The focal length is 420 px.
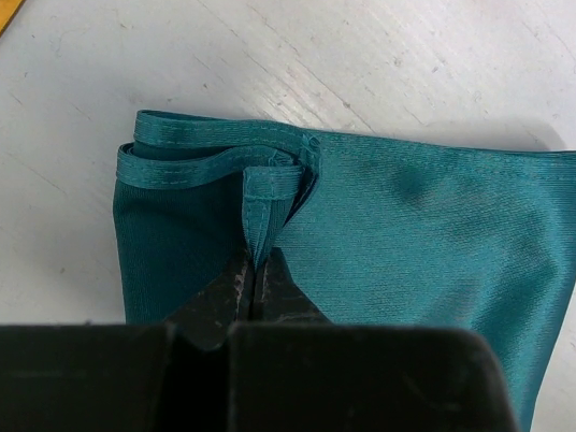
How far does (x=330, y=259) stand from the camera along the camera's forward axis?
161 millimetres

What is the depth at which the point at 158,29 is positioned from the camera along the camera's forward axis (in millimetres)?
131

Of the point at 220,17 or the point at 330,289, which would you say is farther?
the point at 330,289

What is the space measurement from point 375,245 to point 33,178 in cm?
12.2

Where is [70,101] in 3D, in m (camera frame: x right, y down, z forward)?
(-0.069, -0.036, 0.131)

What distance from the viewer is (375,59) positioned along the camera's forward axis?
14.5 centimetres

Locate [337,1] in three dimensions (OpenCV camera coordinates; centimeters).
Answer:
(1.7, -7.1, 13.9)

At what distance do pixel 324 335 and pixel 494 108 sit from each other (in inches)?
5.99

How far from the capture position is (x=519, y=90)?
0.16 meters

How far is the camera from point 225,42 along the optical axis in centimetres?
13.5

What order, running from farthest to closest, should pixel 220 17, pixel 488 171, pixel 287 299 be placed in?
pixel 488 171 > pixel 220 17 > pixel 287 299

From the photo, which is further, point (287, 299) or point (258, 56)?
point (258, 56)

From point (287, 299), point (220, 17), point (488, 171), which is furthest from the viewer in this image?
point (488, 171)

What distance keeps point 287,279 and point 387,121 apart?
0.246ft

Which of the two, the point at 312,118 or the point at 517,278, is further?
the point at 517,278

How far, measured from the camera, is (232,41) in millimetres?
136

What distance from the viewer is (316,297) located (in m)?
0.16

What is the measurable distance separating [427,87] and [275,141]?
5.8 cm

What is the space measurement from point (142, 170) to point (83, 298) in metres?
0.05

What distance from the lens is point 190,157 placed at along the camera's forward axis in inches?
5.49

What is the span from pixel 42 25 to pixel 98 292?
89mm

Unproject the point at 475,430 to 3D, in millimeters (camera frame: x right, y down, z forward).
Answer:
(13, 15, 30)

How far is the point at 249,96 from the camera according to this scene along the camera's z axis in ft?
0.46
